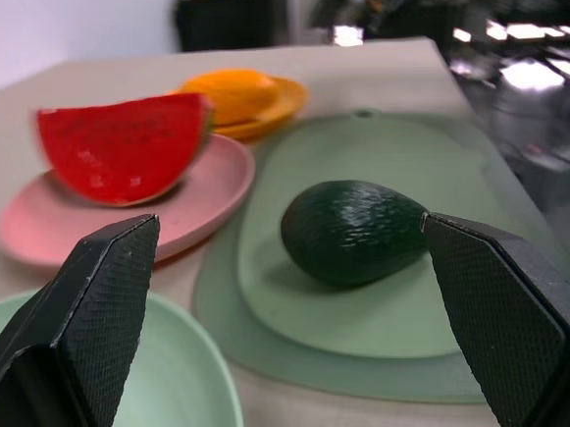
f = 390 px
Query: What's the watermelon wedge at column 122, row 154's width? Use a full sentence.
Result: The watermelon wedge at column 122, row 154 is roughly 79 mm across.
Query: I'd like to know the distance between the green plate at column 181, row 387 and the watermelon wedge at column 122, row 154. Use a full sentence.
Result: The Euclidean distance from the green plate at column 181, row 387 to the watermelon wedge at column 122, row 154 measures 192 mm.
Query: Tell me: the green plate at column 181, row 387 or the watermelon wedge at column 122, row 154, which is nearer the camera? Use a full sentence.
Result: Looking at the green plate at column 181, row 387 and the watermelon wedge at column 122, row 154, the camera sits closer to the green plate.
